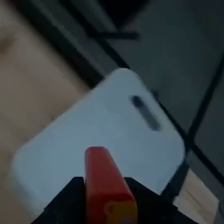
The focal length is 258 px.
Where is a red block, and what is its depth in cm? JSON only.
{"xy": [106, 196], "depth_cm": 7.6}
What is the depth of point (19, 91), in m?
0.320
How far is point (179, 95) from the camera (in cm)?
187.1
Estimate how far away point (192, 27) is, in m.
2.199
